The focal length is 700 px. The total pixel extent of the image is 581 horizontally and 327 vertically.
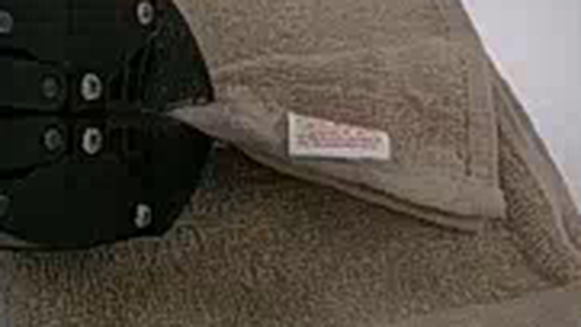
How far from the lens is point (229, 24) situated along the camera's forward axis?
259 millimetres

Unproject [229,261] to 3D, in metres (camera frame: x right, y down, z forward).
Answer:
(-0.016, 0.027, 0.207)

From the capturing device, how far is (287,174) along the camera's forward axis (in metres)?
0.22

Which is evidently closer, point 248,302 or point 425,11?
point 248,302

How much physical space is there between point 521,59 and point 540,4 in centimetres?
3.8

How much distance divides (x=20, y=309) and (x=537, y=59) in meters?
0.20

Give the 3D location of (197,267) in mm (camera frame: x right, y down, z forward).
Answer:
(-24, 28, 206)

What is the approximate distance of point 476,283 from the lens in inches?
8.20

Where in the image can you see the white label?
(338, 139)

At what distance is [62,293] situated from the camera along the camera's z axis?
20.0cm

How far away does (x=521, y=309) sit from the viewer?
0.20 m

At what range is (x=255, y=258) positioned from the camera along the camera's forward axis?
0.682 ft

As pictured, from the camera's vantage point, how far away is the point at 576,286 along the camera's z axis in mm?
205

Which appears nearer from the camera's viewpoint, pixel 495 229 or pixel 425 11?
pixel 495 229

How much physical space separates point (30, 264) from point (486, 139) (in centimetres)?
13.9

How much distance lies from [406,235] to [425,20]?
0.10m

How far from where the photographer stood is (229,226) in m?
0.21
